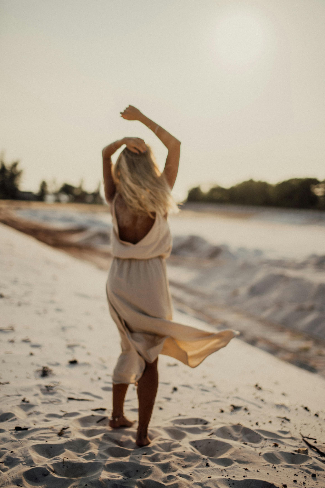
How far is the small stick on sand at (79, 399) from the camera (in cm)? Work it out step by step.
Edge pixels: (67, 398), (90, 400)
Actual size ≈ 18.7 cm
Apparent size = √((90 − 67)² + (400 − 398)²) = 23 px
Focal length ≈ 320 px
Depth = focal length × actual size / apparent size = 320 × 18.7 / 23 = 260.2 cm
